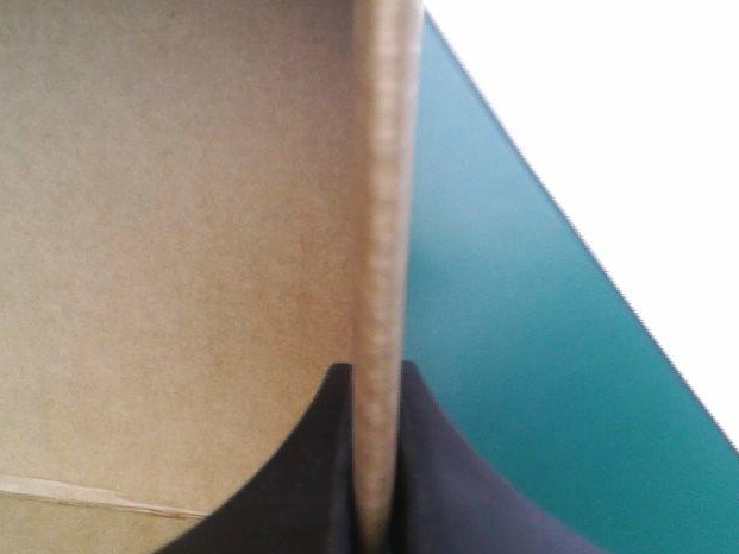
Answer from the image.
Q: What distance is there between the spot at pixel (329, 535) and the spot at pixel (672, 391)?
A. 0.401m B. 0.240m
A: B
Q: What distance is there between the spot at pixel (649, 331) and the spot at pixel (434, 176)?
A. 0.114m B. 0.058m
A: A
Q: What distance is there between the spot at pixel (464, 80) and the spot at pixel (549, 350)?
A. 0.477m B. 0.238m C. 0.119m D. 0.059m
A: C
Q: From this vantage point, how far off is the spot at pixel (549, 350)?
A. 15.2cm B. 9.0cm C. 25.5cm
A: C
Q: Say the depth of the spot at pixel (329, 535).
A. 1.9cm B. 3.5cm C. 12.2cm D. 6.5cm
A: D
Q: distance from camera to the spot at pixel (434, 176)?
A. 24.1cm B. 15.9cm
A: A
